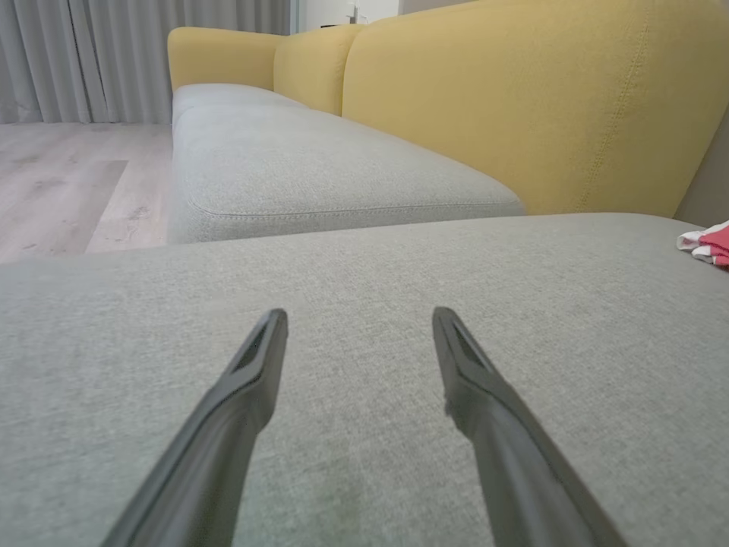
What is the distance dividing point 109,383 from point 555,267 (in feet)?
0.850

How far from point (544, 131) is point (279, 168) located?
17.97 inches

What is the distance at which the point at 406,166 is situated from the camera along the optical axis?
2.015 feet

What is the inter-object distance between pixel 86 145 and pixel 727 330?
108.49 inches

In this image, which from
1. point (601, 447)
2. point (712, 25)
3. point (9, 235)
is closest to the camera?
point (601, 447)

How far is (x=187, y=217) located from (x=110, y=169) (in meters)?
1.612

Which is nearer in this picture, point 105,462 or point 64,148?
point 105,462

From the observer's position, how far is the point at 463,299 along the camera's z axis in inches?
7.90

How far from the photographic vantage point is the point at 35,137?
86.25 inches

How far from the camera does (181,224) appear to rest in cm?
47.3

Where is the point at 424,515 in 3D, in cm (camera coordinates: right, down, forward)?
(1.7, 6.6, 9.8)

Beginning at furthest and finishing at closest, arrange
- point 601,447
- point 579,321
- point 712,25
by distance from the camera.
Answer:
point 712,25, point 579,321, point 601,447

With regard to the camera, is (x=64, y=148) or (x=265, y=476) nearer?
(x=265, y=476)

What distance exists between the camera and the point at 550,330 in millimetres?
182

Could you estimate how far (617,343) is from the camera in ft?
0.581

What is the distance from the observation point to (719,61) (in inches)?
22.15

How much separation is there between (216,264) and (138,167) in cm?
190.1

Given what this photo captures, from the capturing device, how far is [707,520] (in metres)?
0.104

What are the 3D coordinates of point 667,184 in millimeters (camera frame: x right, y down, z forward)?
(525, -154, 642)

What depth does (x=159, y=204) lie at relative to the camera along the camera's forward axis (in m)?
1.355

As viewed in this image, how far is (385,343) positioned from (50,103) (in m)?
3.627

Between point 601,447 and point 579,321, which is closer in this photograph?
point 601,447

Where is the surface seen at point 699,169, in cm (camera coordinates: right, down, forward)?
(62.7, -19.5, 68.9)
